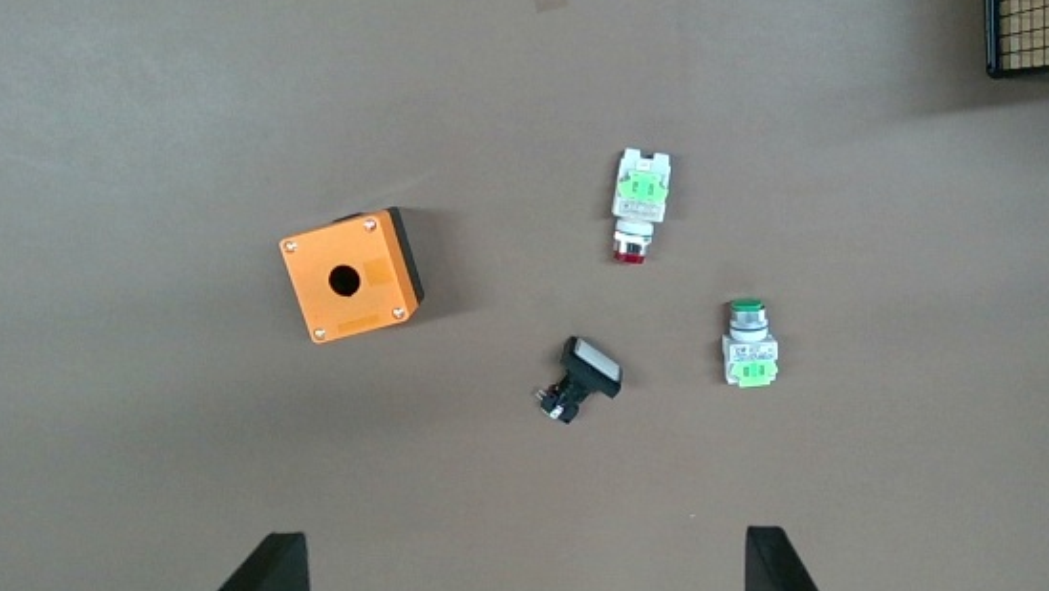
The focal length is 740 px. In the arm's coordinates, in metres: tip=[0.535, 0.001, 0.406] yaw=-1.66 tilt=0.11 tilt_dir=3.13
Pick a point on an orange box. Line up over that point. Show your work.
Orange box: at (354, 276)
Where the gripper would land: (561, 241)
Error right in the image: about -0.143 m
Error up in the image: about -0.013 m
Image right, in the arm's axes = (cos(yaw), sin(yaw)) = (cos(-1.66), sin(-1.66)) = (-0.089, -0.996)
Image up, in the arm's axes = (-sin(yaw), cos(yaw)) = (0.996, -0.089)
Move = error right * image right + error up * image up = -0.143 * (-0.089, -0.996) + (-0.013) * (0.996, -0.089) = (0.000, 0.144) m
Goal = tip + move = (0.535, 0.001) + (0.000, 0.144) = (0.535, 0.145) m
Distance to move = sqrt(0.000^2 + 0.144^2) = 0.144 m
Lined up already (within 0.02 m)? 0.144 >= 0.02, so no
